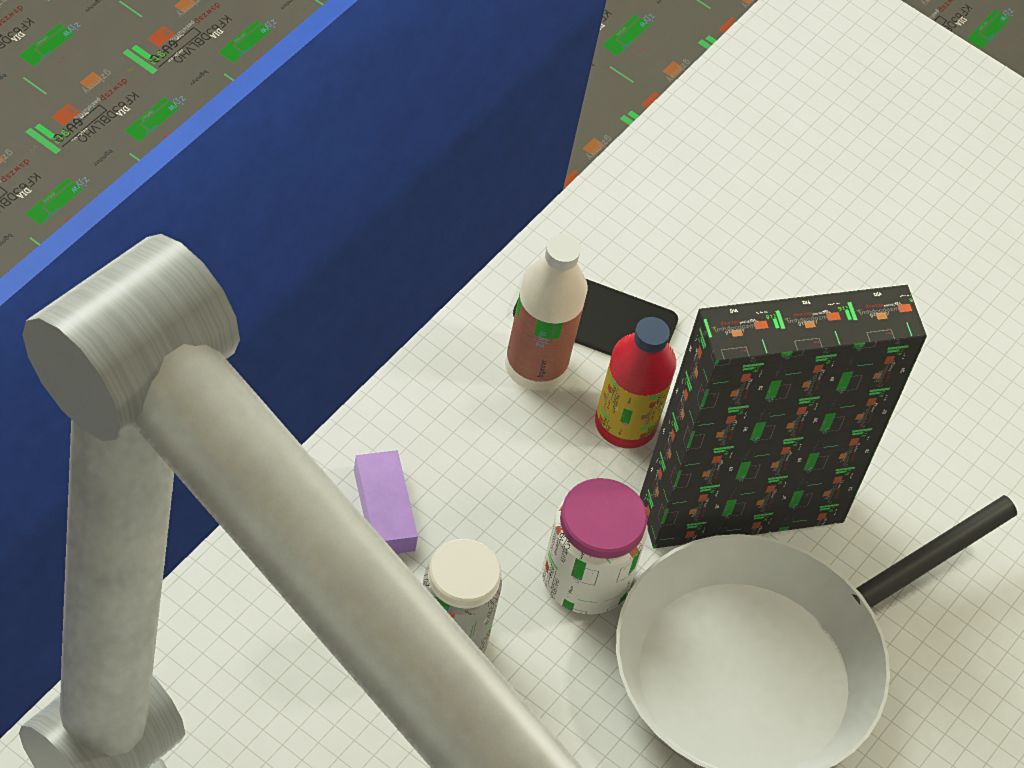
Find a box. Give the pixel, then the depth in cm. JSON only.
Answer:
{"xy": [779, 413], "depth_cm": 221.1}

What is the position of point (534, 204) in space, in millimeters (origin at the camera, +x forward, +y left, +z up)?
(3339, -29, 228)

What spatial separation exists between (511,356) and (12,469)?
485mm

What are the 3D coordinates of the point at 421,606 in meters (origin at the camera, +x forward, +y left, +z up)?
(1.527, 0.053, -0.129)

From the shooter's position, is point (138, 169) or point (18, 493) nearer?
point (138, 169)

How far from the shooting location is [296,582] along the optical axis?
1.523 metres

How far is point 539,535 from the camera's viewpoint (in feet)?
7.731

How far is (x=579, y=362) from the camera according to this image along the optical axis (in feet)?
8.097

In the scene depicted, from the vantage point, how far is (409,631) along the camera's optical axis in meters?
1.516

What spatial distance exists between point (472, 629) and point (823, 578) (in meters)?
0.334

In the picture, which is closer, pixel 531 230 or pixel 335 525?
pixel 335 525

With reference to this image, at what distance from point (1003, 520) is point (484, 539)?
0.464 m

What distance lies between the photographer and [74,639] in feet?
6.077

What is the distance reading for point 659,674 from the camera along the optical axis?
2288mm

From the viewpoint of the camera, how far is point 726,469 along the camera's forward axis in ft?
7.450

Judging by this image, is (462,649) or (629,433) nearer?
(462,649)

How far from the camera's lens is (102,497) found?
166.3 cm

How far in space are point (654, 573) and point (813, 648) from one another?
15.8 centimetres

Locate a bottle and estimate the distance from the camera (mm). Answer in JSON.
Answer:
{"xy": [547, 317], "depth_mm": 2348}
